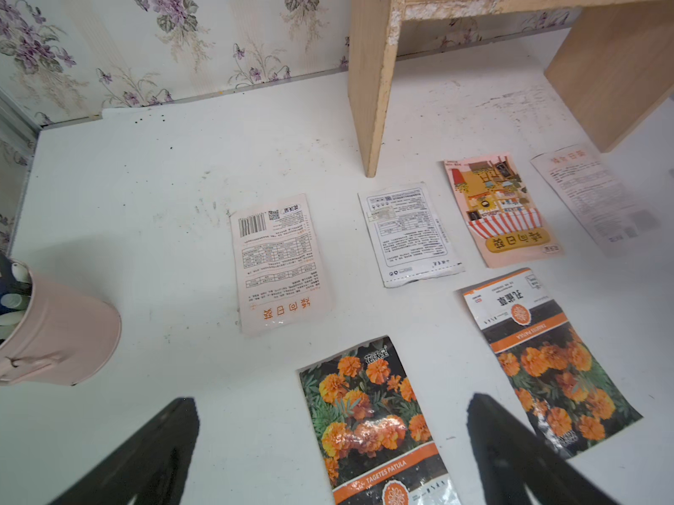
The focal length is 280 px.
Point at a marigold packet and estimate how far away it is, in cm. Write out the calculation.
Pixel: (384, 465)
Endpoints: (323, 460), (424, 418)
Size in the image = sqrt((424 - 323)^2 + (460 - 418)^2) = 109 px
Actual size ≈ 11.0 cm
Distance from the camera = focal length * actual size / size in the image = 280 * 11.0 / 109 = 28.3 cm
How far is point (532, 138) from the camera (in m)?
0.475
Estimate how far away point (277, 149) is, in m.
0.469
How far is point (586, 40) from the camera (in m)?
0.465
